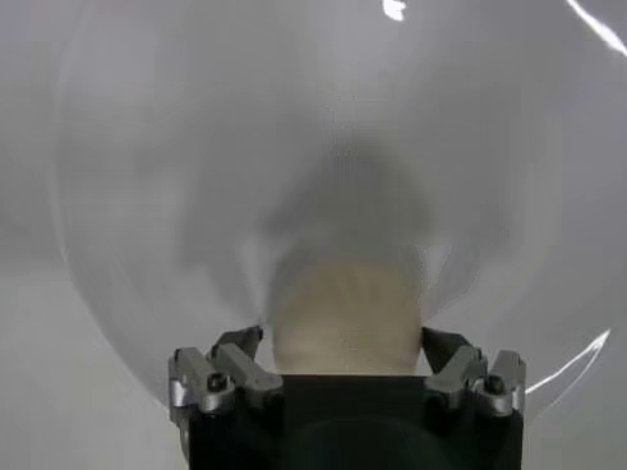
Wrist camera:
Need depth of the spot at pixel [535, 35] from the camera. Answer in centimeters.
22.6cm
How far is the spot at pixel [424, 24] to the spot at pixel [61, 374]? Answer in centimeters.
28.1cm
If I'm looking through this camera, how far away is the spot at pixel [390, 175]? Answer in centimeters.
23.6cm
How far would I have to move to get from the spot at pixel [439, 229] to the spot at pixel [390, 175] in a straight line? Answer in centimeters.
4.2cm
